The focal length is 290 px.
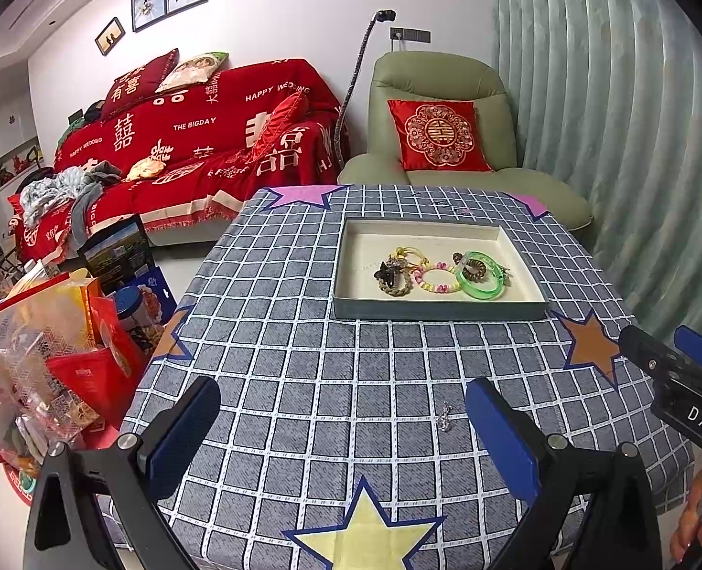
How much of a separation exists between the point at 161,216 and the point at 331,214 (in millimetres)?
1066

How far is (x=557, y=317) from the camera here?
35.6 cm

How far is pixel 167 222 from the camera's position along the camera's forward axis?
47.37 inches

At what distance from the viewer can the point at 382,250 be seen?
1.582ft

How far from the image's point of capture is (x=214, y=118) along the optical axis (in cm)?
144.2

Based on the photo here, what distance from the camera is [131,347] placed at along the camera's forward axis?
44.3cm

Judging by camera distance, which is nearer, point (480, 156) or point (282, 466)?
point (282, 466)

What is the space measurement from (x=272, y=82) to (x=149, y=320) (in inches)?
59.62

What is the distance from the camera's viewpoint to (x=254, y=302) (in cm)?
39.7

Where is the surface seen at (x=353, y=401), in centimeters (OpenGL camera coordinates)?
(0.3, -11.9, -28.4)

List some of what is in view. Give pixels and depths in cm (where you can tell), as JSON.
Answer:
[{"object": "red-covered sofa", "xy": [205, 135], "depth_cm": 147.3}, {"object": "shallow grey tray", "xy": [439, 310], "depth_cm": 35.1}, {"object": "table", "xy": [291, 350], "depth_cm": 33.7}, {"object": "green bangle", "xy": [481, 289]}, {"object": "green armchair", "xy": [435, 125], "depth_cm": 113.0}, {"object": "small silver jewel", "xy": [445, 417], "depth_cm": 26.4}]

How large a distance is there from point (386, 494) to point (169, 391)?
0.261 m

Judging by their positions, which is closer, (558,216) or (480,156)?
(558,216)

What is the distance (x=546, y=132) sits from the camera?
3.469ft

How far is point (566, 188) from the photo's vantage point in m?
0.915

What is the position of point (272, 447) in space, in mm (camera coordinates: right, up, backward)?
(-74, -154, -243)

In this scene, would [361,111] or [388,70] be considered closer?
[388,70]

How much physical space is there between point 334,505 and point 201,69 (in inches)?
82.08
